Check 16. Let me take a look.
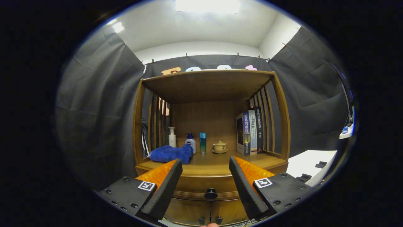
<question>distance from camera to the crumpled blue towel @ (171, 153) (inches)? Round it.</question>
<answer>approx. 15 in</answer>
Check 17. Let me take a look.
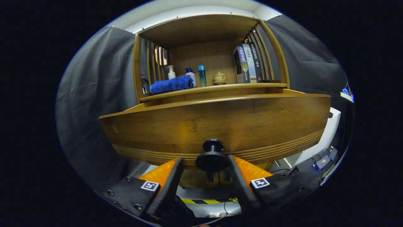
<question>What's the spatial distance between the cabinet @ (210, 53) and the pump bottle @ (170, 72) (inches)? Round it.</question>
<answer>approx. 12 in</answer>
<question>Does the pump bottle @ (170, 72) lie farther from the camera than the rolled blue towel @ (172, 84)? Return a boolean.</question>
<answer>true</answer>
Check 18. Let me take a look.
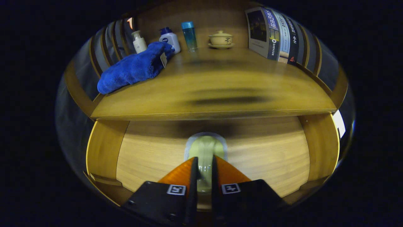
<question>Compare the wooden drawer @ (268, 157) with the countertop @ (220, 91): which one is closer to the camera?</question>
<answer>the countertop</answer>
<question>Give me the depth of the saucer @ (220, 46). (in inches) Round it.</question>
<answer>approx. 10 in</answer>
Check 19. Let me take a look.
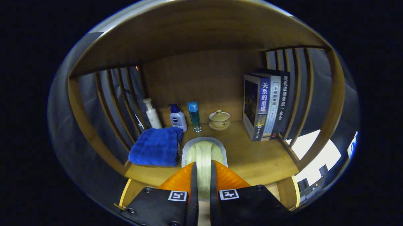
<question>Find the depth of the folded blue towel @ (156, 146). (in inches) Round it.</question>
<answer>approx. 12 in</answer>
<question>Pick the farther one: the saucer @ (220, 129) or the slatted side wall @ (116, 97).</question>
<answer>the saucer</answer>
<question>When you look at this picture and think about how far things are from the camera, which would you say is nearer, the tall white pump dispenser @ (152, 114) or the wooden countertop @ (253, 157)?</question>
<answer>the wooden countertop</answer>
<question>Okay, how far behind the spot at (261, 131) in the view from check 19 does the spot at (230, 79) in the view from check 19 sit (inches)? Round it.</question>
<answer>approx. 4 in</answer>
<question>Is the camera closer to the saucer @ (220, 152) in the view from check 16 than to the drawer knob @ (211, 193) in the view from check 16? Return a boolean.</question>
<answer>false</answer>
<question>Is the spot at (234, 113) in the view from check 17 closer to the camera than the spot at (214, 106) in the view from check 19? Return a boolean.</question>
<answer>true</answer>
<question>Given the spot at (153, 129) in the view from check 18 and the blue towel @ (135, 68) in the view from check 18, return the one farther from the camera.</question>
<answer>the spot at (153, 129) in the view from check 18</answer>
